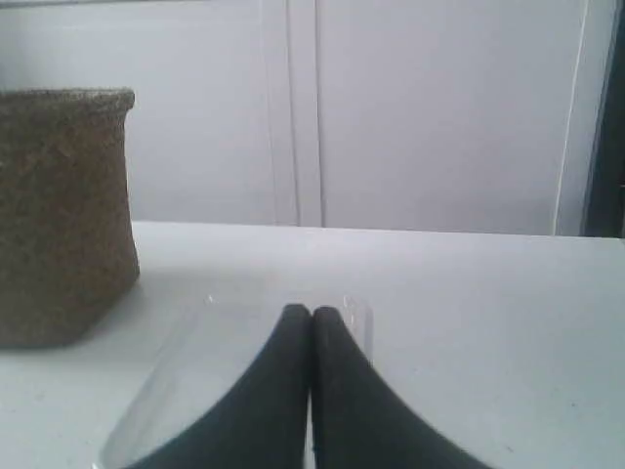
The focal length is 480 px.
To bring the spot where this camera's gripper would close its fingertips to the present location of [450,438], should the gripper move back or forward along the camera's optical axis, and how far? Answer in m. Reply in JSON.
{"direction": "forward", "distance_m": 0.244}

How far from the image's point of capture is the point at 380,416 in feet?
0.236

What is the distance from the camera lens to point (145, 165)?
4.110 ft

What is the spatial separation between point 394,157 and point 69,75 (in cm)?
83.7

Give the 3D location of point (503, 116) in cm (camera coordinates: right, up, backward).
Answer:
(40.1, 20.4, -101.4)

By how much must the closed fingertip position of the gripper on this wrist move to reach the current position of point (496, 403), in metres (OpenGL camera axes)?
(0.151, -0.122, -0.275)

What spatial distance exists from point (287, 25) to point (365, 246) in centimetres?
58.5

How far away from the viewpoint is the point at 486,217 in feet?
3.608

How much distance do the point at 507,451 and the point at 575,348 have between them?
15.8cm

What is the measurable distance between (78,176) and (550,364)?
0.476 meters

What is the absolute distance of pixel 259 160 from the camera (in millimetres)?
1172

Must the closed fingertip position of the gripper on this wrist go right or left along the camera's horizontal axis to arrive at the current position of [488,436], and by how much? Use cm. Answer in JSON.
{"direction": "right", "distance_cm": 13.3}

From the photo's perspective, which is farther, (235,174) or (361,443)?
(235,174)

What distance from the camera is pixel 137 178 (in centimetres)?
127.0

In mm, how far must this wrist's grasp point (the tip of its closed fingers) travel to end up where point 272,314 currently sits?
428

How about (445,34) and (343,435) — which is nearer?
(343,435)

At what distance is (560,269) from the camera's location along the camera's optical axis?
1.995 ft

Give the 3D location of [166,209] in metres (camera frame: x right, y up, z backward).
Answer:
(-0.384, 0.012, -1.278)

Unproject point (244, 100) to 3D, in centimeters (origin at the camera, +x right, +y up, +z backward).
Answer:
(-15.6, 26.7, -112.8)

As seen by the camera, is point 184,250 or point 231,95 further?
point 231,95

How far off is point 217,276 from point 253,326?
0.139 metres

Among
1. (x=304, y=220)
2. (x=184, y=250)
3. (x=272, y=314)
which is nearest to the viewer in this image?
(x=272, y=314)

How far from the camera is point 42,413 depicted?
0.411 metres

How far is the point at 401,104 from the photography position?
3.423 ft

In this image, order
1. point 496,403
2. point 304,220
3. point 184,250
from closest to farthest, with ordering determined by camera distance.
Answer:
1. point 496,403
2. point 184,250
3. point 304,220

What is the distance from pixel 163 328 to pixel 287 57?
0.728m

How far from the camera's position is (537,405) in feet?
1.286
